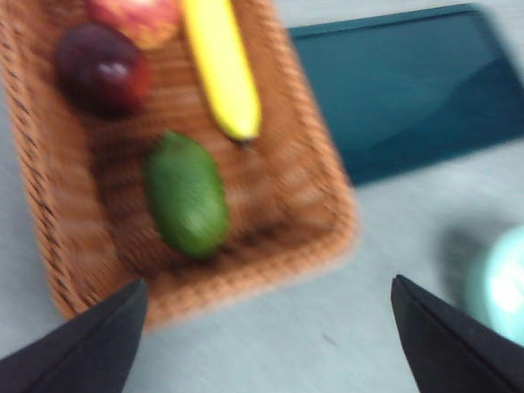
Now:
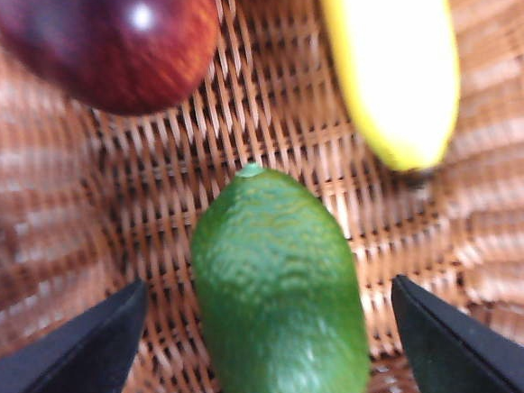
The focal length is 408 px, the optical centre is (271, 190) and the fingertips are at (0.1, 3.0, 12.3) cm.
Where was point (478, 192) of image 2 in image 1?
[275, 152]
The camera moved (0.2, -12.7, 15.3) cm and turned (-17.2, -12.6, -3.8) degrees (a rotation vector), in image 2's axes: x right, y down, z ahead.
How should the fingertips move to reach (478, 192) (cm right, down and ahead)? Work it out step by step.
In image 1: (275, 152)
Lens distortion: small
Without the rotation = (275, 152) rotated by (17.2, 12.6, 3.8) degrees = (378, 21)
Shift in y = 21 − 192 = -171 px
Pixels from centre = 21 − 190 = -169 px
Depth = (focal length × move down − pixels from centre × move ahead) ÷ shift = (408 × (-12.7) − (-169) × 15.3) ÷ (-171) = (-5181.6 − (-2585.7)) ÷ (-171) = -2595.9 ÷ (-171) = 15.2 cm
Right of the camera = (x − centre x) × depth ÷ focal length = (478 − 271) × 15.2 ÷ 408 = 7.7 cm
Down from the camera = (y − centre y) × depth ÷ focal length = (192 − 190) × 15.2 ÷ 408 = 0.1 cm
From the fingertips = (right, down, depth) − fingertips = (7.7, 0.1, 15.2) − (0.1, 3.0, 12.3) = (7.6, -2.9, 2.9) cm
If I closed now, would that point be between the fingertips? no
